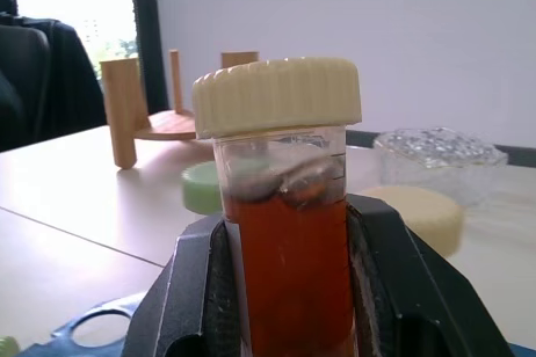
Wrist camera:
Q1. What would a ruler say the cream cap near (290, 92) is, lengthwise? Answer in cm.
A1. 2.9

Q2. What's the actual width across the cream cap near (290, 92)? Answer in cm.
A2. 1.1

